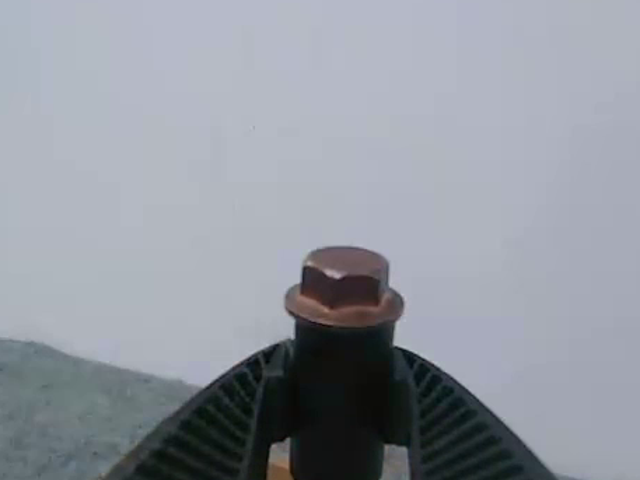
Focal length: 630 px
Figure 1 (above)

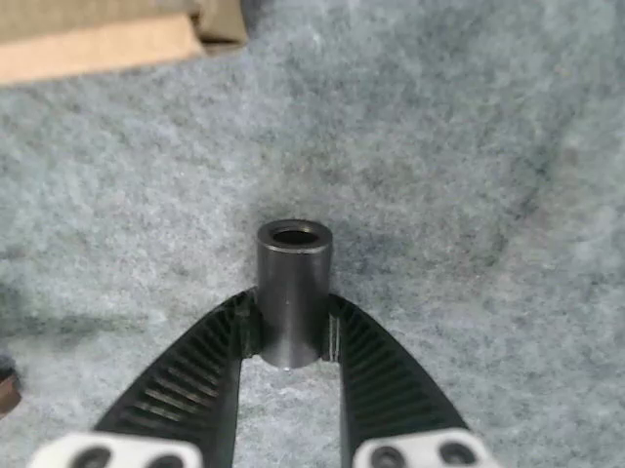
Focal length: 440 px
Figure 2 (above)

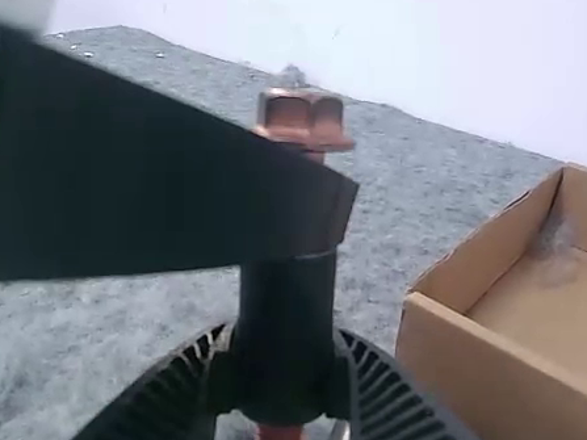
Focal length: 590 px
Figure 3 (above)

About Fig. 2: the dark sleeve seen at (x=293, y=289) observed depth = 0.103 metres.
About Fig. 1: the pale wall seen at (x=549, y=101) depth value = 0.368 metres.
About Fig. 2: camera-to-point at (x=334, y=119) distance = 0.106 metres.
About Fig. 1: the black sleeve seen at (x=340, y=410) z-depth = 0.113 metres.
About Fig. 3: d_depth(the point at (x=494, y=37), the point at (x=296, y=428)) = 0.327 metres.
